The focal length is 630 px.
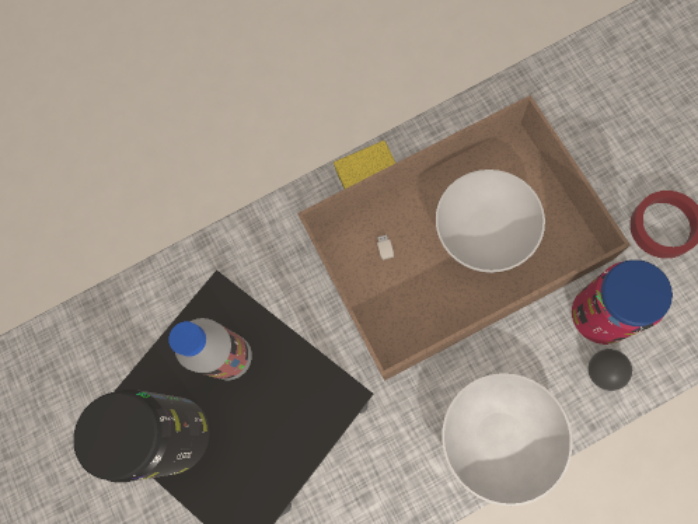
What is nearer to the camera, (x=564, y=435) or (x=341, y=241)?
(x=564, y=435)

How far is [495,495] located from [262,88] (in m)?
1.425

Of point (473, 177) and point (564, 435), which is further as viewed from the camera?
point (473, 177)

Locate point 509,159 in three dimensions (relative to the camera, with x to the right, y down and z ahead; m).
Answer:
(0.248, -0.159, 0.963)

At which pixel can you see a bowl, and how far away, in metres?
(489, 220), 0.935 metres

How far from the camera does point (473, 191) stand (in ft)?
3.076

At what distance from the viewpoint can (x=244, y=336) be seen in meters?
0.699

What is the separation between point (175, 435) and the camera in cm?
57.3

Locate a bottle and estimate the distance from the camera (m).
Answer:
(210, 349), 0.582 m

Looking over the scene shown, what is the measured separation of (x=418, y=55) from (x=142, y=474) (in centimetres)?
158.6

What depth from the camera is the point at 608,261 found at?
0.893m

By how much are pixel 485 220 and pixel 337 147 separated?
0.943 m

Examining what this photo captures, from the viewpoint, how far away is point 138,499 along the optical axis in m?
0.882

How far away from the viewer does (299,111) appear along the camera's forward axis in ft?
6.072

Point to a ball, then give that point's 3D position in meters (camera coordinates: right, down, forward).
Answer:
[610, 370], at (0.346, 0.144, 0.814)

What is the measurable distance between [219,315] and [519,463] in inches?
17.91

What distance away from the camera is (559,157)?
0.903 m

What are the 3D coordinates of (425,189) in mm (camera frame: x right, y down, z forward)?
(118, -111, 962)

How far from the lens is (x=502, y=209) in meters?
0.938
